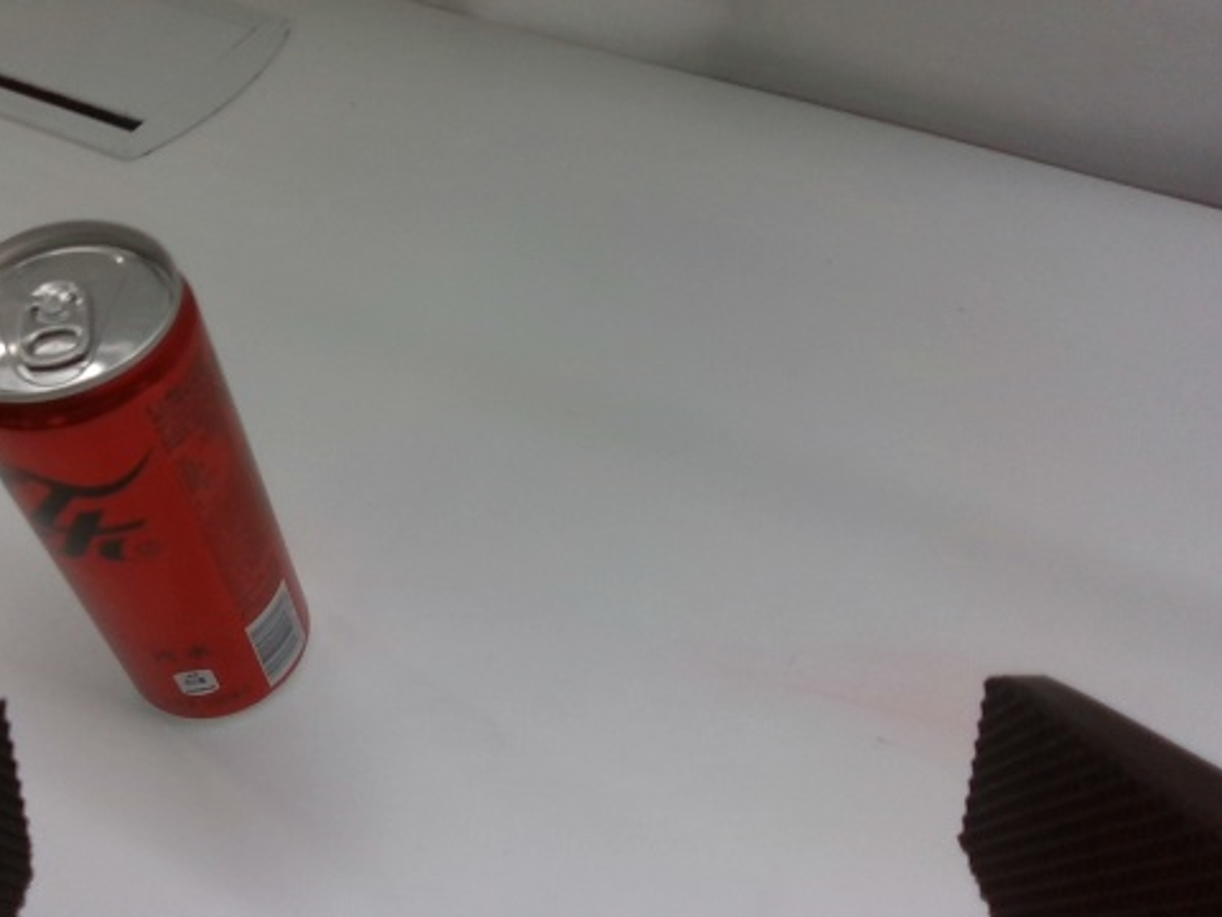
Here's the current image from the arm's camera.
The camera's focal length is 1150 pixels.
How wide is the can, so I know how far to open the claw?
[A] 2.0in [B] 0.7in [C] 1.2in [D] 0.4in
A
